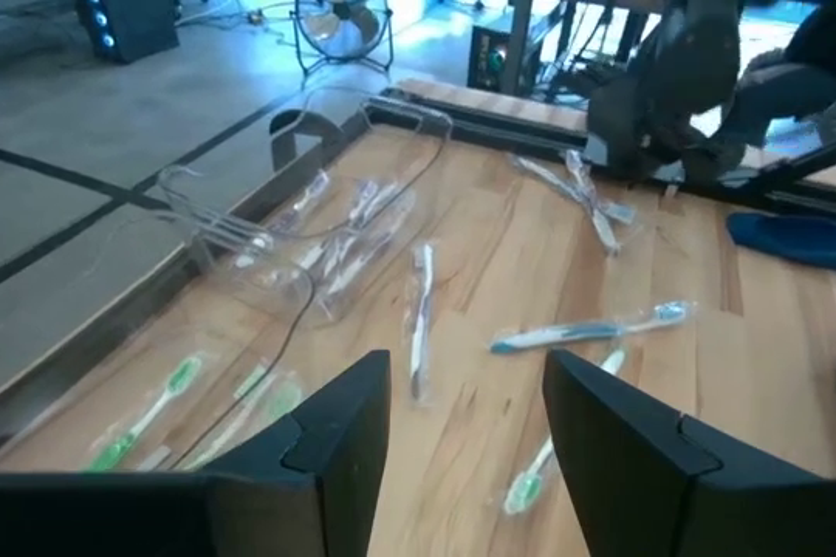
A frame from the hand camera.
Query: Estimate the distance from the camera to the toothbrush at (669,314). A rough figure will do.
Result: I'd estimate 465 mm.
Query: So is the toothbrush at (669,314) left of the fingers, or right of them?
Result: Right, I think.
